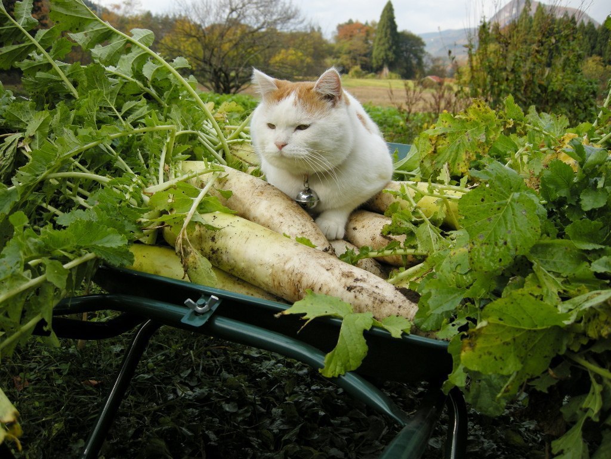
The physical length of the daikon radish seen at column 290, row 265 comes to roughly 356 millimeters.
The distance between the lens and the white and orange cat is 1073 millimeters.
Measured across, the daikon radish seen at column 290, row 265 comes to 76 millimeters.
The breadth of the white and orange cat is about 197 millimeters.
